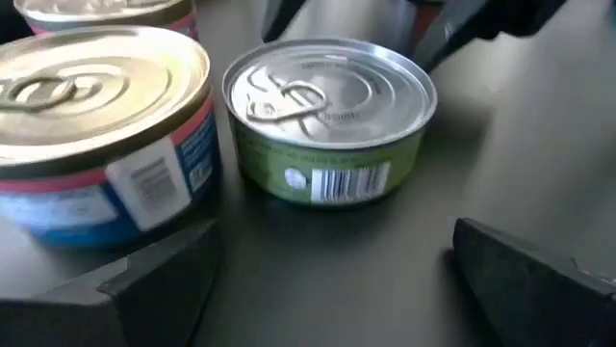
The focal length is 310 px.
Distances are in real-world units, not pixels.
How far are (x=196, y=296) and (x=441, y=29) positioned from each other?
0.16 m

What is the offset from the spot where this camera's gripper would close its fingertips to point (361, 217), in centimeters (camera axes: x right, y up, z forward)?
(0.9, 0.3, 1.0)

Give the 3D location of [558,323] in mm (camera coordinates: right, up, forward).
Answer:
(54, -32, 67)

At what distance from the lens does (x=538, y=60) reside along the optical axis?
0.714 ft

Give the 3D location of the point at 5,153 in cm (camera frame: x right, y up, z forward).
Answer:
(-7.6, 0.6, 7.7)

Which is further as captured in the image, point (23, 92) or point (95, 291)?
point (23, 92)

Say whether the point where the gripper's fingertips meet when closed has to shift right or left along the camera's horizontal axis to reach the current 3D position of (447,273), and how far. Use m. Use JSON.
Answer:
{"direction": "right", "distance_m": 0.036}

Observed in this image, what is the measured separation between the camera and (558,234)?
0.382ft

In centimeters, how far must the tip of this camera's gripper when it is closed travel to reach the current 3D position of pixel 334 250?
0.7

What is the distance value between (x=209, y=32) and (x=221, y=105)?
9.9 cm

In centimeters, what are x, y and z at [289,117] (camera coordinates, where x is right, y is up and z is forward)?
(-0.8, 2.1, 11.0)

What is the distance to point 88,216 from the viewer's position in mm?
92

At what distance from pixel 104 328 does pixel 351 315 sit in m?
0.07

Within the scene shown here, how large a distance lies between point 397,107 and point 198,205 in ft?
0.28

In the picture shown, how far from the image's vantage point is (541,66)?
8.30 inches

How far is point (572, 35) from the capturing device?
24.9 cm

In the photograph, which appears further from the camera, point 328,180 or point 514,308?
point 328,180

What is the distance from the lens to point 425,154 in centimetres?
14.5

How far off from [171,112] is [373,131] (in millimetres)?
63

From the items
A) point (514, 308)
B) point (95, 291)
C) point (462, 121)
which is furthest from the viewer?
point (462, 121)

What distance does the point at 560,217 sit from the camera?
0.402 feet

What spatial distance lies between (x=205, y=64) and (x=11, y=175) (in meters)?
0.06

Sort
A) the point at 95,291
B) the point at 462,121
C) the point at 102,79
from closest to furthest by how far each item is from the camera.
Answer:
the point at 95,291 → the point at 102,79 → the point at 462,121

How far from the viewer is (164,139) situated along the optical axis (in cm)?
9.1

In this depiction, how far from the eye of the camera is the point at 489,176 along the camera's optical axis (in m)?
0.14

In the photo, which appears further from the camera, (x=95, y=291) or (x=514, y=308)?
(x=514, y=308)

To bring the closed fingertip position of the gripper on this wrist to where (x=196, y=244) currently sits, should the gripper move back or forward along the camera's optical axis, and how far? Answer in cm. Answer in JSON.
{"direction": "back", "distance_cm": 2.2}
